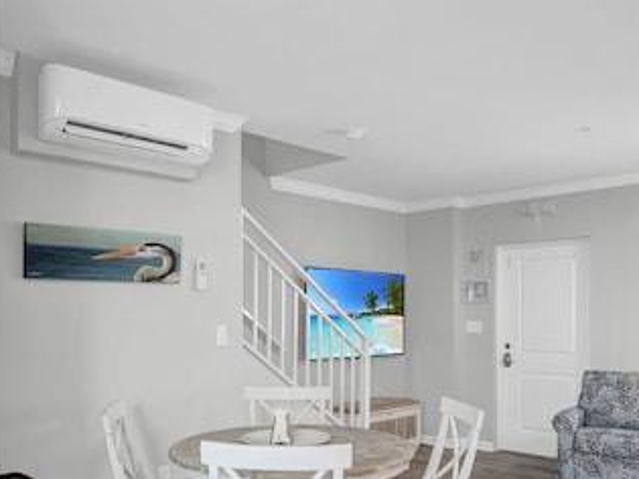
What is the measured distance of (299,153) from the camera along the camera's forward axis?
5.35 m

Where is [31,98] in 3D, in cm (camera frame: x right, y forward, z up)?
(-134, 306, 65)

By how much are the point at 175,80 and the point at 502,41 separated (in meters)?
1.60

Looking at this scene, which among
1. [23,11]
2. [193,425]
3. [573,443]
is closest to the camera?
[23,11]

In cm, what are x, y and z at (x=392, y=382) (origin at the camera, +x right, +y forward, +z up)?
(74, 662, -148)

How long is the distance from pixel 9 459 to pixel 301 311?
3.11 meters

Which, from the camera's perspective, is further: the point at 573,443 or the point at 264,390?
the point at 573,443

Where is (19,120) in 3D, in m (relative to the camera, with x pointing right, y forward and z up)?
(-1.39, 3.02, 0.54)

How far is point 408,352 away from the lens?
6.85 meters

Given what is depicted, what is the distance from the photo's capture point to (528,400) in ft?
20.6

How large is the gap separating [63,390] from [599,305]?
15.1 ft

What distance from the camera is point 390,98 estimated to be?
12.5 ft

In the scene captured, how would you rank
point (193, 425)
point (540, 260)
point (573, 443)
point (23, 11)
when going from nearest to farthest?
point (23, 11) → point (193, 425) → point (573, 443) → point (540, 260)

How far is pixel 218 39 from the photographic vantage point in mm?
2997

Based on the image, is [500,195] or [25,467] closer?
[25,467]

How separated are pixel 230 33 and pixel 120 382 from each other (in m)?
1.78

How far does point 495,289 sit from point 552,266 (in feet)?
1.81

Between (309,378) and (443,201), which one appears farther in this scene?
(443,201)

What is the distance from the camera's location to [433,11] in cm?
278

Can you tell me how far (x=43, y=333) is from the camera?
3023mm

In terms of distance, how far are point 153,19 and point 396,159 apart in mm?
2735

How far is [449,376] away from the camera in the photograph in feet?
21.4

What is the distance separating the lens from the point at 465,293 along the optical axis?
665 centimetres
